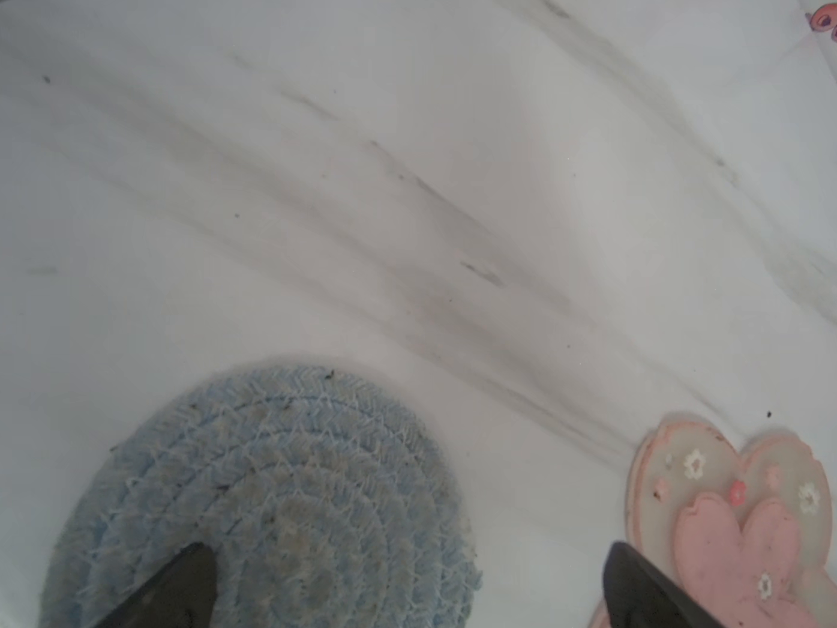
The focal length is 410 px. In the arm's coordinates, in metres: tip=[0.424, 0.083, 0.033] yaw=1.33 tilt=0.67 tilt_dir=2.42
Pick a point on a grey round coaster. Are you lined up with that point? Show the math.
Grey round coaster: pixel (288, 537)
Going straight down, the gripper lands at: (381, 544)
Error right in the image: about -0.025 m
Error up in the image: about 0.004 m
Image right, in the arm's axes = (cos(yaw), sin(yaw)) = (cos(1.33), sin(1.33)) = (0.238, 0.971)
Image up, in the arm's axes = (-sin(yaw), cos(yaw)) = (-0.971, 0.238)
Move = error right * image right + error up * image up = -0.025 * (0.238, 0.971) + 0.004 * (-0.971, 0.238) = (-0.010, -0.023) m
New position = tip + move = (0.424, 0.083) + (-0.010, -0.023) = (0.414, 0.060) m
Length of the move = sqrt((-0.010)^2 + (-0.023)^2) = 0.025 m
Lined up (within 0.02 m)? 0.025 >= 0.02, so no
